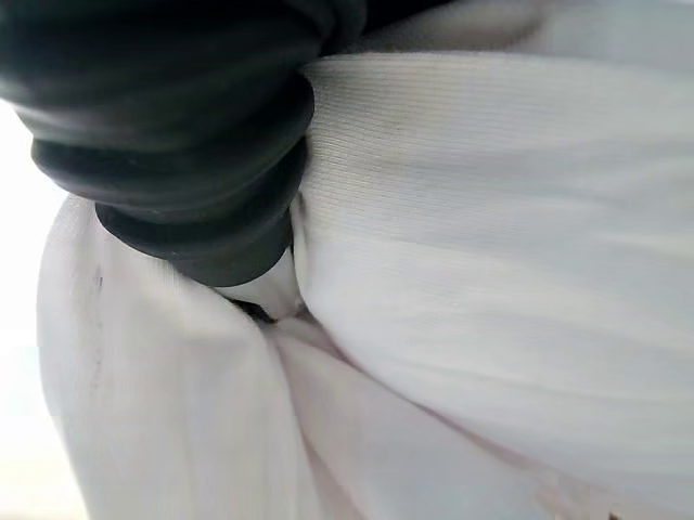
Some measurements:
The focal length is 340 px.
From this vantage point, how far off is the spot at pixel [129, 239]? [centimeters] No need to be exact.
Estimated at 7 cm.

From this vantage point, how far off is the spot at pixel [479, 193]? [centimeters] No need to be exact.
Estimated at 7 cm.

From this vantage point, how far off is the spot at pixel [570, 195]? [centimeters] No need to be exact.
Estimated at 7 cm.

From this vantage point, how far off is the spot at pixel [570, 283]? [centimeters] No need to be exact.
Estimated at 7 cm.

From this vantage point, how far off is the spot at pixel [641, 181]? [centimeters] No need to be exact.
Estimated at 6 cm.

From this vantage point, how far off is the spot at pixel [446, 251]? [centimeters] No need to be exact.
Estimated at 7 cm.

